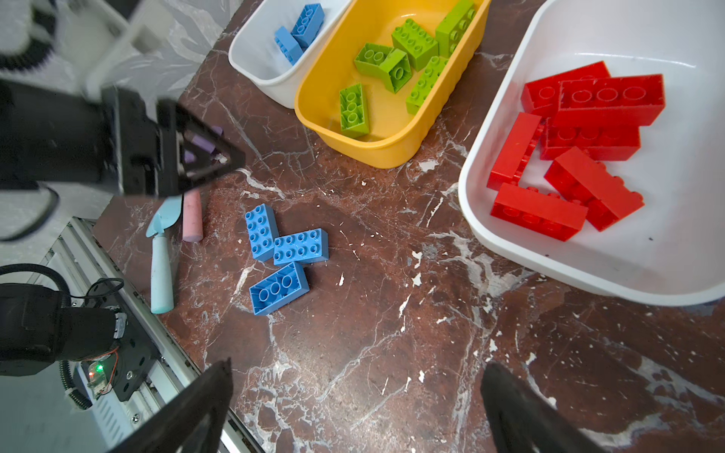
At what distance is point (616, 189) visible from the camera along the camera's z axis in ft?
0.646

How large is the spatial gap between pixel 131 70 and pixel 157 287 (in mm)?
457

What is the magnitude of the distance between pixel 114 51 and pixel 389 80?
10.26 inches

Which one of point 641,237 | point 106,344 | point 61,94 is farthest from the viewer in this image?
point 106,344

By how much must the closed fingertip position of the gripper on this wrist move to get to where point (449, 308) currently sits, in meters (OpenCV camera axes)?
(0.092, 0.021, 0.148)

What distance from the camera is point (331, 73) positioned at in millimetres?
336

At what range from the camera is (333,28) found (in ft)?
1.084

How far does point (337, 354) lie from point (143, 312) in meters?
0.319

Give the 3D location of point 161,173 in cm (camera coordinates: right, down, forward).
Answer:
(-13.4, -3.6, 17.8)

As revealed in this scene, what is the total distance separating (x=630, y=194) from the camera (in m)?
0.193

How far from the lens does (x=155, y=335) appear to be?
1.181ft

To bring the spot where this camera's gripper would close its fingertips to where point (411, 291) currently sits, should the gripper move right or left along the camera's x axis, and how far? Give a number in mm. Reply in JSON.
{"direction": "right", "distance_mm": 60}

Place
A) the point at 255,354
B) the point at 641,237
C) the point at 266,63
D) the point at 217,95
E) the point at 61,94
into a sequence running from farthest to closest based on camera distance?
the point at 217,95
the point at 266,63
the point at 255,354
the point at 641,237
the point at 61,94

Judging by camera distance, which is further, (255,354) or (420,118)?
(255,354)

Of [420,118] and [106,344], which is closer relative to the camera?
[420,118]

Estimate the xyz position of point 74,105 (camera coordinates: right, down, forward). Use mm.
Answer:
(-177, -73, 162)

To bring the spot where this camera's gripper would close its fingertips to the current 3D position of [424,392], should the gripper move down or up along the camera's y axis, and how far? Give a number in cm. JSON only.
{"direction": "down", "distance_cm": 8.8}

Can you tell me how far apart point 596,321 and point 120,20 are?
409 millimetres

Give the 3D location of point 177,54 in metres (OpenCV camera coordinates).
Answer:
(-0.394, -0.366, 0.575)

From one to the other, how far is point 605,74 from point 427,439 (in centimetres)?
34.2

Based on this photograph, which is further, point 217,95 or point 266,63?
point 217,95

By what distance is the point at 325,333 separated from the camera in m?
0.278

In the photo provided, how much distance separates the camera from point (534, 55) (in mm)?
248

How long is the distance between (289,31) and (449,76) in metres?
0.327

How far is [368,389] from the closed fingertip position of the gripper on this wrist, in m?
0.180

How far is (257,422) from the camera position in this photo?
274mm

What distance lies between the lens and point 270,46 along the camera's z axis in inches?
17.17
